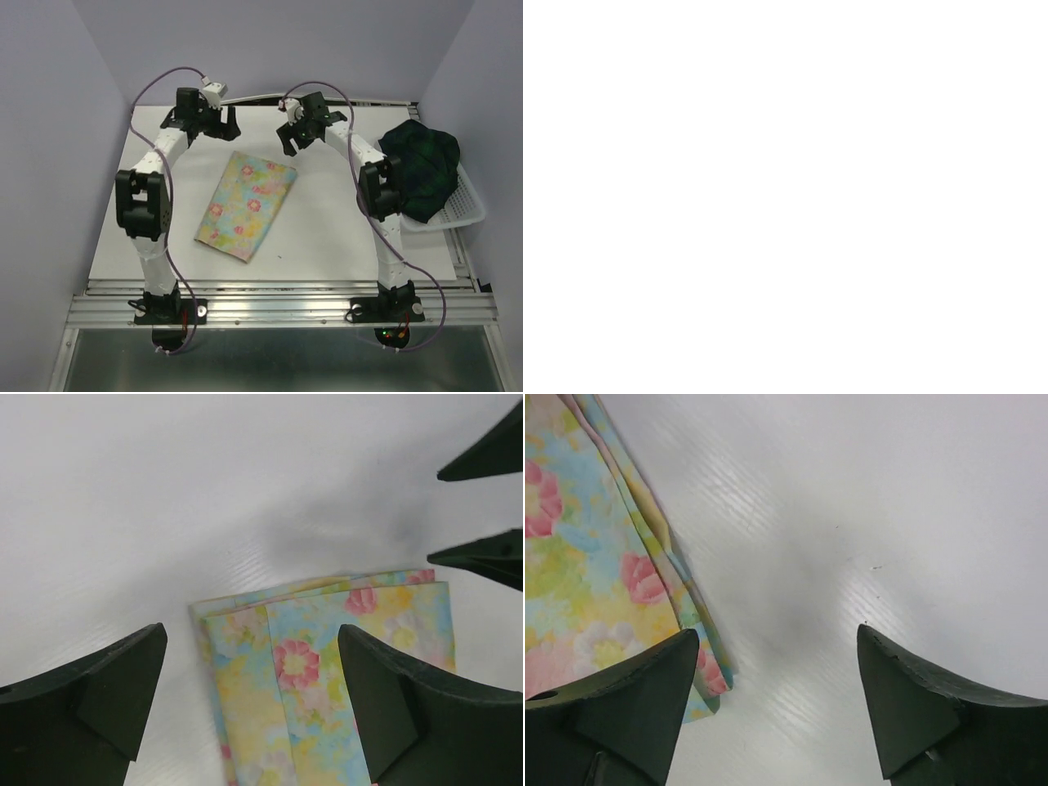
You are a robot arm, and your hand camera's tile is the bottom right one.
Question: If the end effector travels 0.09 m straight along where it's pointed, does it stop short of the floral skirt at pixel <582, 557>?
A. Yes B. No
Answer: B

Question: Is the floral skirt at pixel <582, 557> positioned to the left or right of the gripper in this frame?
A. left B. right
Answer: A

